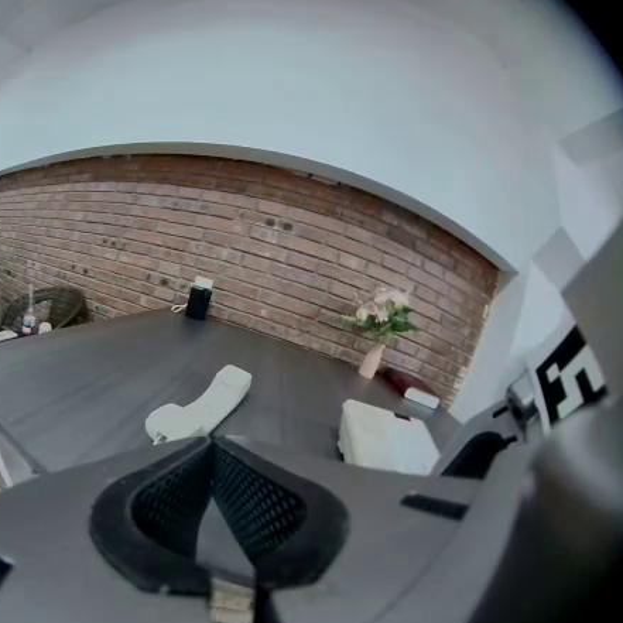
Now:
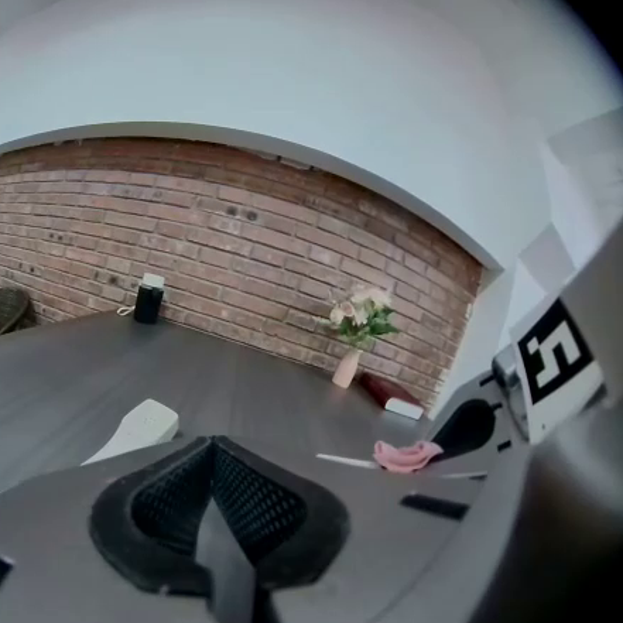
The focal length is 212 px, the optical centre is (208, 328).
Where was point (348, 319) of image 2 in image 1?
[371, 317]
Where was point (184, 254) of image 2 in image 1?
[228, 260]
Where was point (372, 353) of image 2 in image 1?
[394, 350]
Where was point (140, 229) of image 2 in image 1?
[189, 237]
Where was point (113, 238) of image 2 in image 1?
[164, 244]
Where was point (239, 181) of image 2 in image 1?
[276, 196]
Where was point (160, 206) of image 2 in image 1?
[206, 218]
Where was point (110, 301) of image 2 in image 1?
[161, 300]
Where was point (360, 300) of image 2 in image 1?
[382, 300]
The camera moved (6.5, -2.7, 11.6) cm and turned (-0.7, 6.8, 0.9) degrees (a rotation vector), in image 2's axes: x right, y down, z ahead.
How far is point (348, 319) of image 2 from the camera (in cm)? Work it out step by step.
In image 1: (371, 317)
Lens distortion: too large to triangulate
Depth by eye ≈ 54.1 cm
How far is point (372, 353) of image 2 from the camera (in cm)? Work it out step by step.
In image 1: (394, 350)
Lens distortion: too large to triangulate
Depth by eye ≈ 69.4 cm
